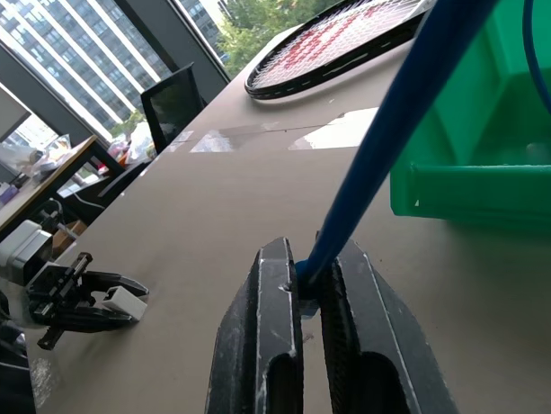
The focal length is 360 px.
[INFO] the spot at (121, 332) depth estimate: 33.7 centimeters
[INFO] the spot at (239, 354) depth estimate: 6.0 centimeters
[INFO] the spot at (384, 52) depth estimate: 40.8 centimeters
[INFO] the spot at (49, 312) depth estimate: 32.3 centimeters
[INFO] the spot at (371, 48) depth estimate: 40.7 centimeters
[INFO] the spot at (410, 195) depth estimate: 19.7 centimeters
